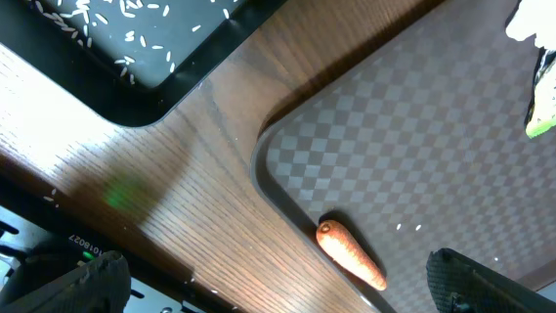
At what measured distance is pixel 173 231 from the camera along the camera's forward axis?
0.281m

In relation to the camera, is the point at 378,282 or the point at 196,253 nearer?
the point at 196,253

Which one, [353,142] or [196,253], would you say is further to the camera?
[196,253]

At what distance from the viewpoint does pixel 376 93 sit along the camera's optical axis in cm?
24.6

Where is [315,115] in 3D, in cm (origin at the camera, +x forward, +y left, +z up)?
(24.6, -2.9, 3.1)

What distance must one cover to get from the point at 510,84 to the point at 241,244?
0.273m

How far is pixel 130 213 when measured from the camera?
0.864ft

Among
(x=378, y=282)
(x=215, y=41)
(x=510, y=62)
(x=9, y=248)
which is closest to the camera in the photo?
(x=215, y=41)

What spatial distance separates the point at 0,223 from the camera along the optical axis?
214 mm

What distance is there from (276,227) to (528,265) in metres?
0.351

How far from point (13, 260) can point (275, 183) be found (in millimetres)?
204

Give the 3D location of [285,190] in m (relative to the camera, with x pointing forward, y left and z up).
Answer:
(0.278, -0.007, -0.029)

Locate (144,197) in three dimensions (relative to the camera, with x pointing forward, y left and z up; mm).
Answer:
(257, 109, -33)

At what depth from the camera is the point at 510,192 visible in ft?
1.086

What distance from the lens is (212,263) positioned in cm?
30.9

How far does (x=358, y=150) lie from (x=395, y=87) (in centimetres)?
5.8

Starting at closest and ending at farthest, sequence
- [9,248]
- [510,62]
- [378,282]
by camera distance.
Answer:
[9,248]
[510,62]
[378,282]

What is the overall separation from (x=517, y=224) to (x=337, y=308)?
22.9cm

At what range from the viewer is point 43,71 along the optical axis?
16.0 cm

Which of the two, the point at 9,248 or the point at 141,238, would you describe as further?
the point at 141,238

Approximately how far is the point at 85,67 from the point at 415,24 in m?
0.218

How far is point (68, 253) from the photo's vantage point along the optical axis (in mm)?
238

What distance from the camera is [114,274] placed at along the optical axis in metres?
0.091
